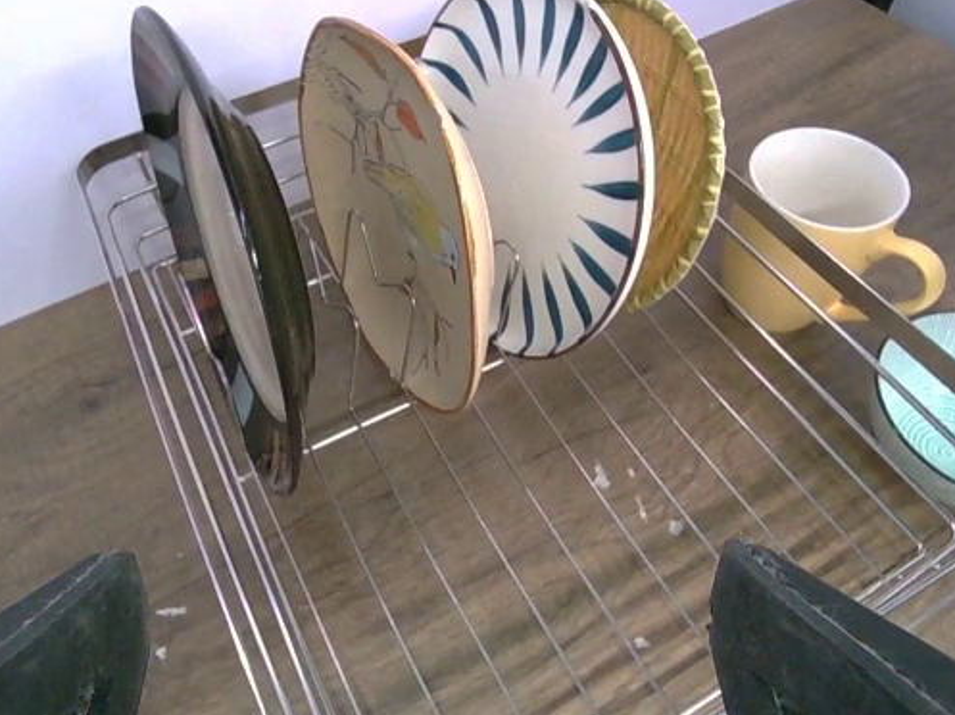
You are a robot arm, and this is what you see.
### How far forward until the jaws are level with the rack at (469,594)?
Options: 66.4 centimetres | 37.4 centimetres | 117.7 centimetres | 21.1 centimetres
21.1 centimetres

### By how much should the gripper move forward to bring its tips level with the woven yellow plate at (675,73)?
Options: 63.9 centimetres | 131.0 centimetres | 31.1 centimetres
31.1 centimetres

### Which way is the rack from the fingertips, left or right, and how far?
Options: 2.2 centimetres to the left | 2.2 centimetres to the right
2.2 centimetres to the right

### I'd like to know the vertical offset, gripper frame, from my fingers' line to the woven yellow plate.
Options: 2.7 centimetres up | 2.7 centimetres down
2.7 centimetres up

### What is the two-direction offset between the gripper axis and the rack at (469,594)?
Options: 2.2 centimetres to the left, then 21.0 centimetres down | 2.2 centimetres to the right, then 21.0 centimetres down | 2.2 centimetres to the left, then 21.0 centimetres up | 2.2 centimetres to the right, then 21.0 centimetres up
2.2 centimetres to the right, then 21.0 centimetres down

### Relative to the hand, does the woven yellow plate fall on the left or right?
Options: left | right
right

